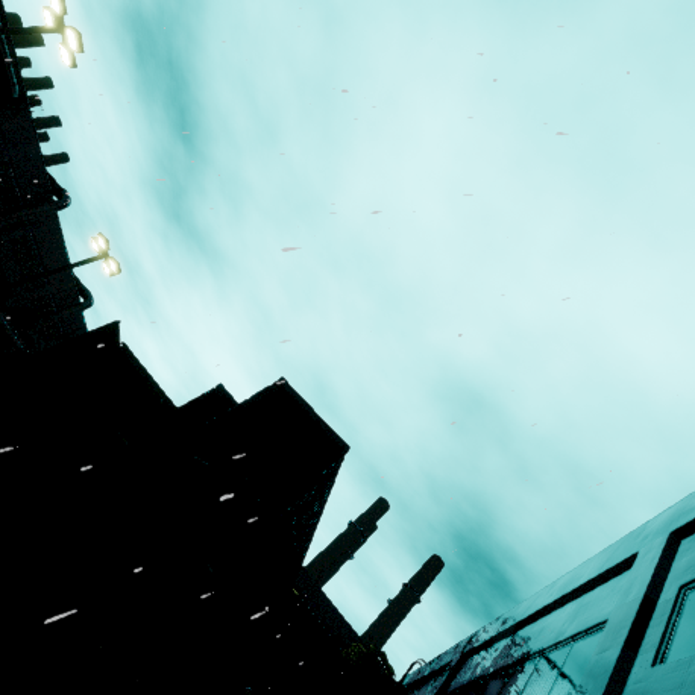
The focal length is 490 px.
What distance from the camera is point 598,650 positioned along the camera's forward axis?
8.06 m

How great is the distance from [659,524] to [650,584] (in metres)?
1.88

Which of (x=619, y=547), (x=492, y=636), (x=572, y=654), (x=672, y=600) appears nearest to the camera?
(x=672, y=600)

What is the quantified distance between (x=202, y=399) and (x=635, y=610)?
12420 mm

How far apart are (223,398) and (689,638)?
13202 millimetres

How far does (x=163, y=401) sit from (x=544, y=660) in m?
10.0

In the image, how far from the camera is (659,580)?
8115 millimetres

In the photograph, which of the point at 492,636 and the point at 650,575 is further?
the point at 492,636

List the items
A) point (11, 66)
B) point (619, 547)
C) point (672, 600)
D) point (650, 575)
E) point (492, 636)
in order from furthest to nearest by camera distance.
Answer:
point (11, 66) > point (492, 636) > point (619, 547) > point (650, 575) > point (672, 600)

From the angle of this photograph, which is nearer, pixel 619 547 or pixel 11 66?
pixel 619 547

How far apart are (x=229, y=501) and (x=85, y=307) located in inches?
2168

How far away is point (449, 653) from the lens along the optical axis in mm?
19071

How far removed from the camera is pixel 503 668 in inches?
508

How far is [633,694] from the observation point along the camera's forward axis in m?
6.75

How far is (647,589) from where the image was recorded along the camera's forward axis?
8.03 meters

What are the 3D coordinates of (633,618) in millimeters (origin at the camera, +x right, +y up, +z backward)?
(4564, -4241, -7729)

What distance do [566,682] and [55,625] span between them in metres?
8.84

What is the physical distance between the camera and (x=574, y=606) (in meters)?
11.3

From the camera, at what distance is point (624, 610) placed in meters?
8.21

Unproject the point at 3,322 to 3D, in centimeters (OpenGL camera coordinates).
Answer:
(-814, 71, -1247)

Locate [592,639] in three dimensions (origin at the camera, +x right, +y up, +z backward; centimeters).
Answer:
(477, -556, -952)

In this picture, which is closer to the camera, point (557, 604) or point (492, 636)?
point (557, 604)

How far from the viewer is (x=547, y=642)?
442 inches
